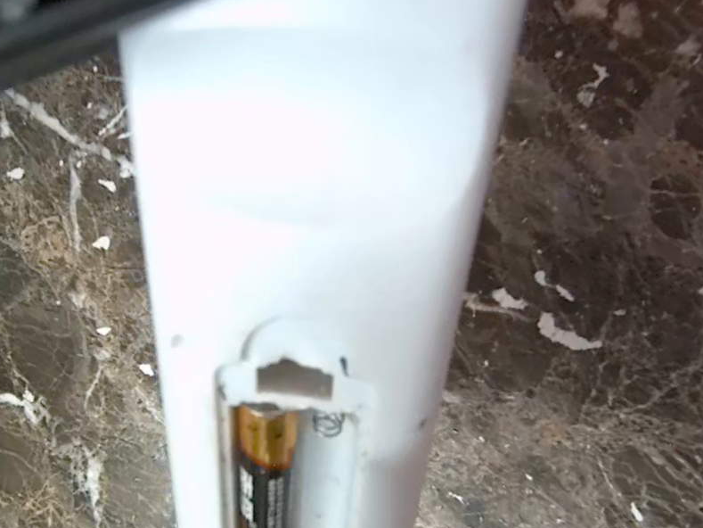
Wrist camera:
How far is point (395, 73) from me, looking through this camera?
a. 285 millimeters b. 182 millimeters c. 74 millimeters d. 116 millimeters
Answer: c
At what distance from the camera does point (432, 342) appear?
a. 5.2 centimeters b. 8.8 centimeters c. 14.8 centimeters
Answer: b
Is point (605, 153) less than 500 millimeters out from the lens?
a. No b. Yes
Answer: b
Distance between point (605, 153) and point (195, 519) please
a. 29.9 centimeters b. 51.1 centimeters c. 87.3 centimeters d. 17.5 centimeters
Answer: d
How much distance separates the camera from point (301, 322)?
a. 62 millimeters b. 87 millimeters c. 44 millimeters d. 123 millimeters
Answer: b
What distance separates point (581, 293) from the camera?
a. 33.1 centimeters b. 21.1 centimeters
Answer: b
